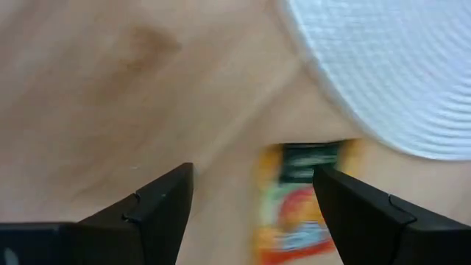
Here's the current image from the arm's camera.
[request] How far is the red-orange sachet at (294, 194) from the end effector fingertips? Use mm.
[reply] 36 mm
